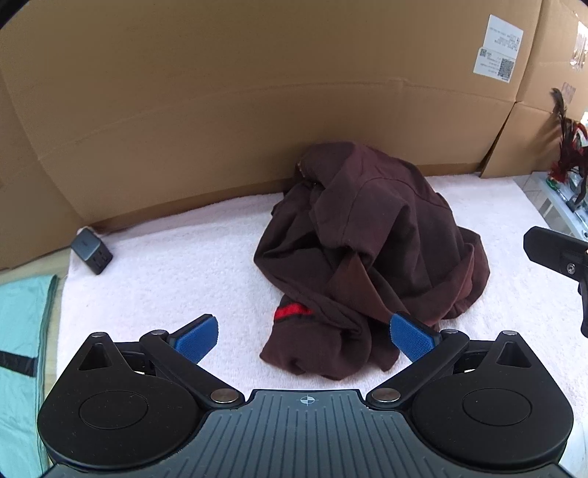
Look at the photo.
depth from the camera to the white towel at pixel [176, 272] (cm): 31.9
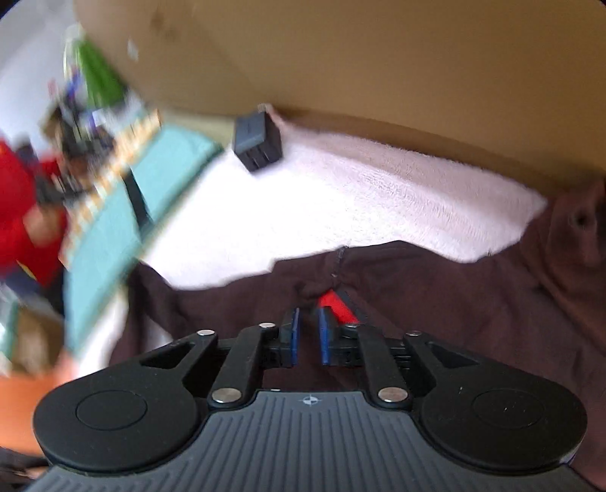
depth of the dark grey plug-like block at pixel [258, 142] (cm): 25.5
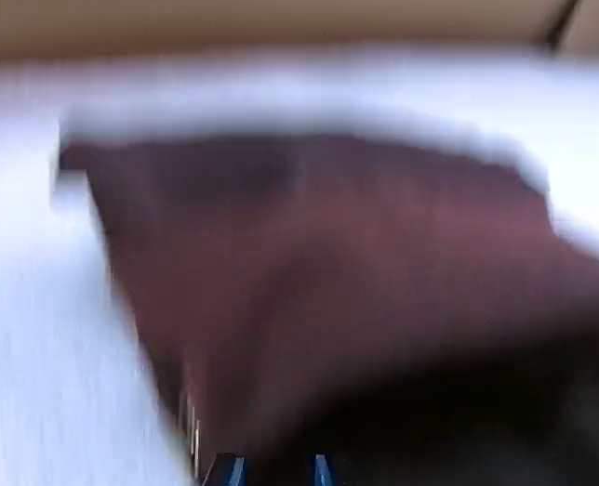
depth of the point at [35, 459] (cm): 18.1
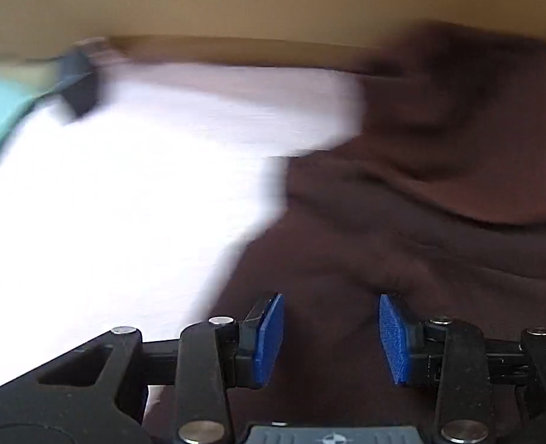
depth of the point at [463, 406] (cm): 6.2
